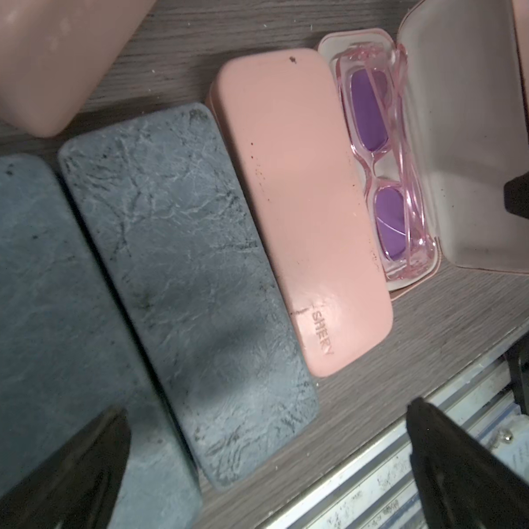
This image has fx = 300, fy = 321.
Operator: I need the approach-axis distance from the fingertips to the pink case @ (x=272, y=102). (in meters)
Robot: About 0.098 m
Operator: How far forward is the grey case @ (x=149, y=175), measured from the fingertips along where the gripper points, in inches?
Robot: About 2.3 in
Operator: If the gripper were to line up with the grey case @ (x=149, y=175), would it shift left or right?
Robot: Left
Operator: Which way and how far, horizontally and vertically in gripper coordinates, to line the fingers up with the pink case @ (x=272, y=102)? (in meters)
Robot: Right 0.005 m, up 0.085 m
